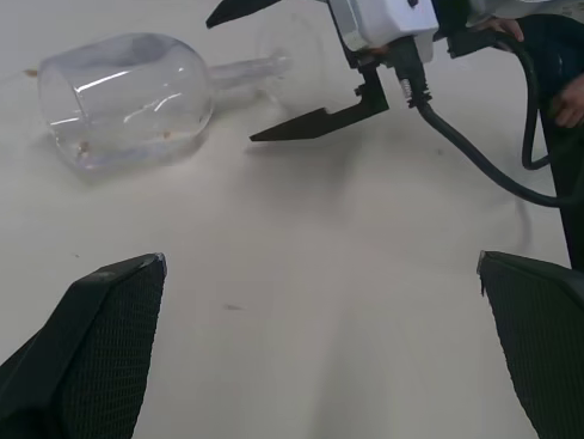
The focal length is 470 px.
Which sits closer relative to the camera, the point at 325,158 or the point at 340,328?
the point at 340,328

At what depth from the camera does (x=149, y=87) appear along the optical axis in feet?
0.876

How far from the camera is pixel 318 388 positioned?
7.52 inches

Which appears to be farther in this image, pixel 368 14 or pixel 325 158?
pixel 325 158

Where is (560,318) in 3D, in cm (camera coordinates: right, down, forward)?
(4.2, 1.6, 7.4)

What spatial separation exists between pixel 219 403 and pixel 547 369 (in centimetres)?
12.9

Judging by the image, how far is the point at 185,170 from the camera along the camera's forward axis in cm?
28.6

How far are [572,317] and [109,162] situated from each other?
0.828 feet

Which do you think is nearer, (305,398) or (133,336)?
(133,336)

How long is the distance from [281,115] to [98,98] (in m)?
0.138

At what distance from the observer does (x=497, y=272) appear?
0.096m

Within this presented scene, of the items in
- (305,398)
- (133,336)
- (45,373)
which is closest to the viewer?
(45,373)

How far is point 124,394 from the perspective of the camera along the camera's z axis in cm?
7.6

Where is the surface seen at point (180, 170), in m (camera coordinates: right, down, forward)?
(-0.067, -0.030, 0.286)

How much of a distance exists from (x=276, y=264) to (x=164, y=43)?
6.06 inches

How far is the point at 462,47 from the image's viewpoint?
278 millimetres

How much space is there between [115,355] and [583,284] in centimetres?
7.4

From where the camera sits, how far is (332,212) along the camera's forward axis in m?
0.281

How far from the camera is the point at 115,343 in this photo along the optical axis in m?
0.073

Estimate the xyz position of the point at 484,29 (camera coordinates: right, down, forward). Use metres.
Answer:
(0.111, -0.110, 0.274)

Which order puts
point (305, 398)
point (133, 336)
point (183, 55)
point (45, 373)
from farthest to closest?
1. point (183, 55)
2. point (305, 398)
3. point (133, 336)
4. point (45, 373)

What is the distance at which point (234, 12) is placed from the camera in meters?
0.274

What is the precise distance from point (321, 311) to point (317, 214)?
0.072 meters
